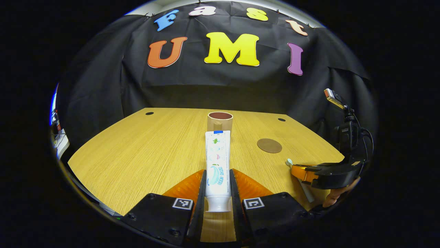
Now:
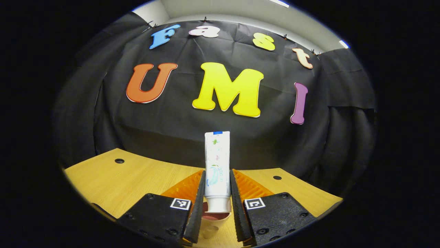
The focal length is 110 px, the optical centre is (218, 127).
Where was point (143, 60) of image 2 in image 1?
[155, 39]
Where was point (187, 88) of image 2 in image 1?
[198, 51]
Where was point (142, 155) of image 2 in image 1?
[167, 106]
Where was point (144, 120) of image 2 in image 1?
[168, 78]
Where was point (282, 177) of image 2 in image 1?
[287, 120]
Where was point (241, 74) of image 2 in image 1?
[239, 37]
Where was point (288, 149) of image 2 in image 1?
[290, 96]
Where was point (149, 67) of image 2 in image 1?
[163, 43]
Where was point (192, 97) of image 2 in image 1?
[203, 56]
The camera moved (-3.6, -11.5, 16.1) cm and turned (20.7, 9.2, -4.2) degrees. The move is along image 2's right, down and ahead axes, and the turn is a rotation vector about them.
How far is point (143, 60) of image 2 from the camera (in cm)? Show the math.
Same point in image 1: (155, 39)
Lens distortion: too large to triangulate
Depth by eye: about 41.3 cm
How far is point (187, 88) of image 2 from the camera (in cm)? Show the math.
Same point in image 1: (198, 51)
Lens distortion: too large to triangulate
Depth by eye: about 46.9 cm
